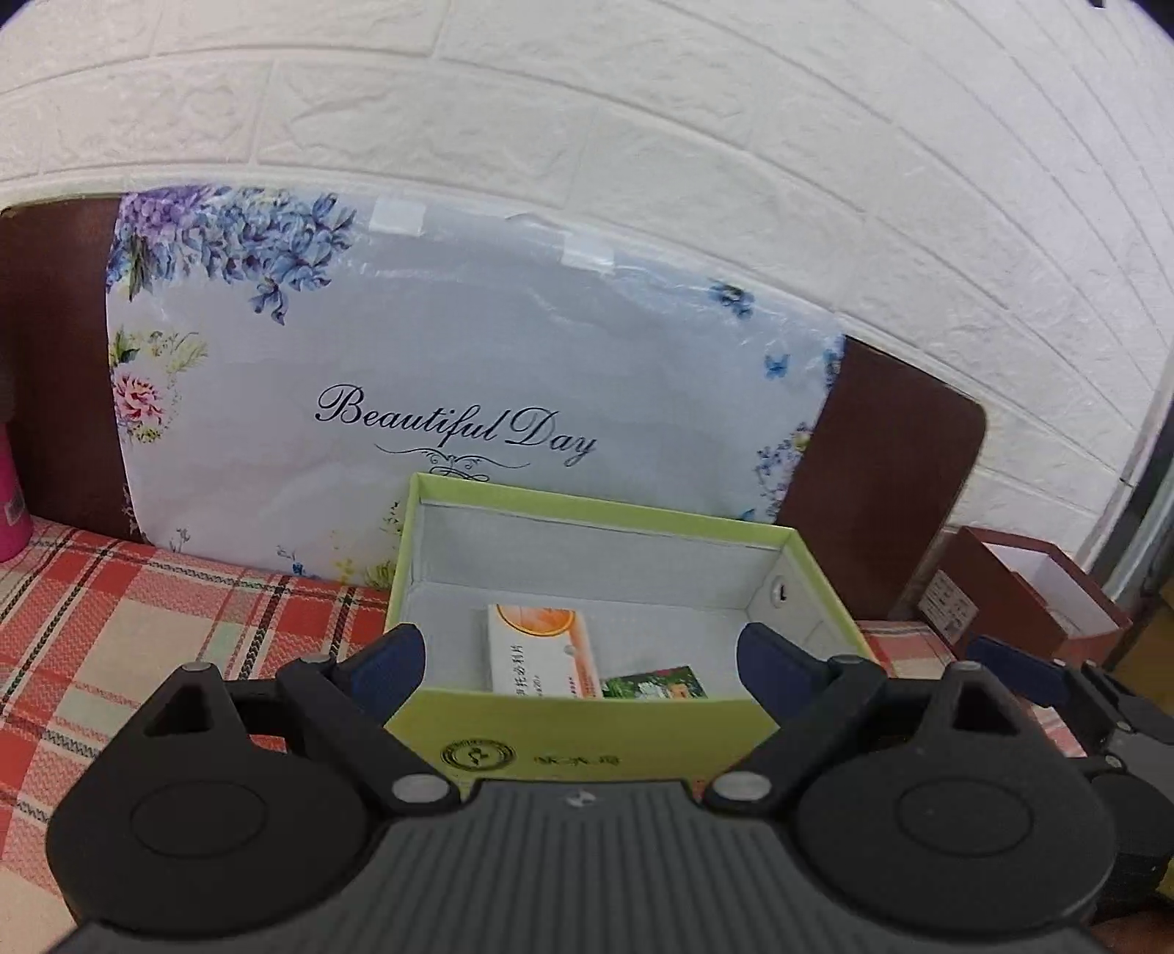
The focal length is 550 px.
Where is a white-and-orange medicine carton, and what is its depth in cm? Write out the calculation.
Location: (540, 650)
Opposite edges: (488, 649), (592, 653)
Apparent size = √((592 − 488)² + (653 − 649)²) = 104 px
Actual size ≈ 6.5 cm
Distance from the camera = focal length × actual size ÷ apparent size = 550 × 6.5 ÷ 104 = 34.4 cm
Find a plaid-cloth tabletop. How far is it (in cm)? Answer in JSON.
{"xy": [147, 632], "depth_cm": 25.5}
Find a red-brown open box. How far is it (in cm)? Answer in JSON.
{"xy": [1028, 595], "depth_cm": 37.3}
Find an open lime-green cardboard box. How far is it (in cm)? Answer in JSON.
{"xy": [588, 742], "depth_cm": 24.2}
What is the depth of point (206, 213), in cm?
22.2
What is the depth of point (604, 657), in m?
0.361
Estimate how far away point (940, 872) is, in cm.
3.8
